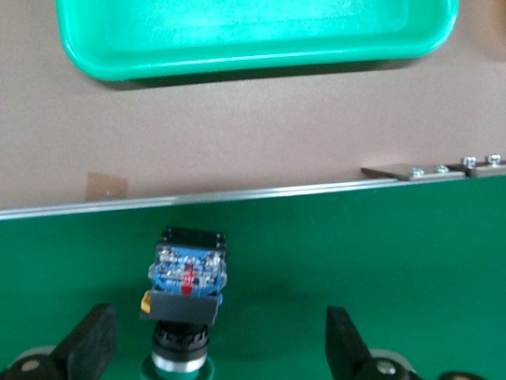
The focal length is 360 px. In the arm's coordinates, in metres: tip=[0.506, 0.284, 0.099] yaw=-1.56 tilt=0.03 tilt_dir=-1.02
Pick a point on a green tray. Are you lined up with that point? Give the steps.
Green tray: pixel (138, 17)
Spot straight below the gripper: (225, 285)
Offset right in the picture ≈ -0.058 m
Offset up in the picture ≈ 0.167 m
Picture right, in the arm's axes = (cos(yaw), sin(yaw)) = (cos(-1.56), sin(-1.56)) = (0.011, -1.000)
Picture up, in the arm's axes = (-sin(yaw), cos(yaw)) = (1.000, 0.011)
Move = offset right · picture right + offset up · picture up = -0.058 · (0.011, -1.000) + 0.167 · (1.000, 0.011) = (0.166, 0.060) m
Target = tip + move = (0.506, 0.284) + (0.166, 0.060) = (0.672, 0.344) m
Distance to move = √(0.166² + 0.060²) = 0.177 m
Lined up (within 0.02 m)? 0.177 ≥ 0.02, so no
